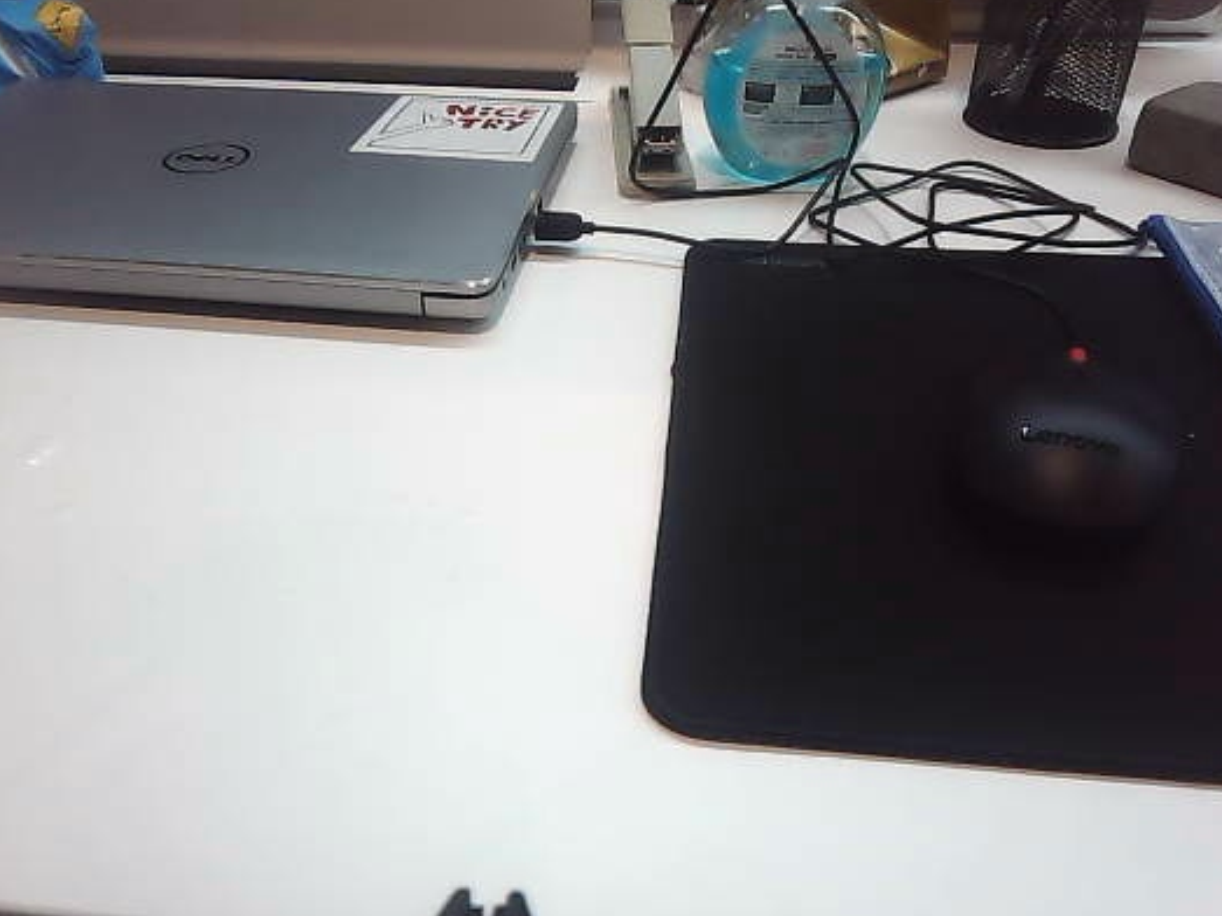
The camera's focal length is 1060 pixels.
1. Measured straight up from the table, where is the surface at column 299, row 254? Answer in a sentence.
Relative to the table, the height of the surface at column 299, row 254 is 2.2 cm.
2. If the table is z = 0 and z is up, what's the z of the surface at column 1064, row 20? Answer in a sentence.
The surface at column 1064, row 20 is 5.6 cm above the table.
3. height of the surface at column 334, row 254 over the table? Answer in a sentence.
Measured up from the table, the surface at column 334, row 254 is at 2.2 cm.
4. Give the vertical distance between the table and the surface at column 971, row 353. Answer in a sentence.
The surface at column 971, row 353 is 0.0 cm above the table.
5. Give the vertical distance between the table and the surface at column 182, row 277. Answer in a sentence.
The surface at column 182, row 277 is 1.7 cm above the table.
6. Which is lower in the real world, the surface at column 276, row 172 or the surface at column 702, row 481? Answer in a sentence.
Of the surface at column 276, row 172 and the surface at column 702, row 481, the surface at column 702, row 481 is lower.
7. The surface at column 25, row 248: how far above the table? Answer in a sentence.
The surface at column 25, row 248 is 2.1 cm above the table.
